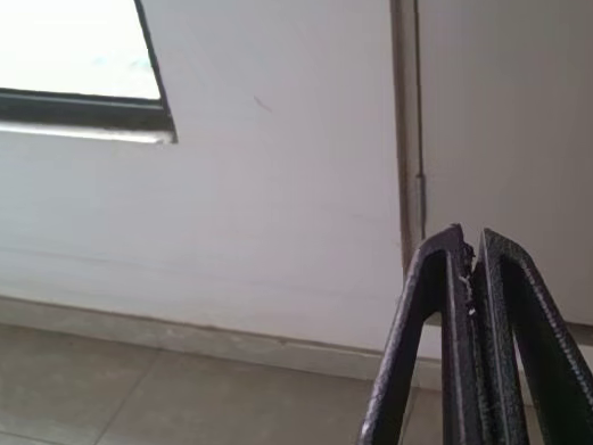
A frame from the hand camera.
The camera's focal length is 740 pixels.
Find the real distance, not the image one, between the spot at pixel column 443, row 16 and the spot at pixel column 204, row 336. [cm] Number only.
86.7

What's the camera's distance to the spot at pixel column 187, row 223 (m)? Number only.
1.447

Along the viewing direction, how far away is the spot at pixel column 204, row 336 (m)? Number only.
1.621

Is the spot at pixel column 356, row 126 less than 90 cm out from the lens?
Nope

